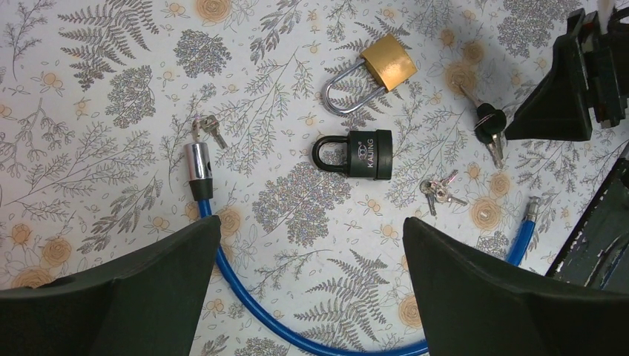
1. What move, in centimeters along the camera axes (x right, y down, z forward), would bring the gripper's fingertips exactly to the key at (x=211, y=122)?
-11.6, -8.5, 20.9
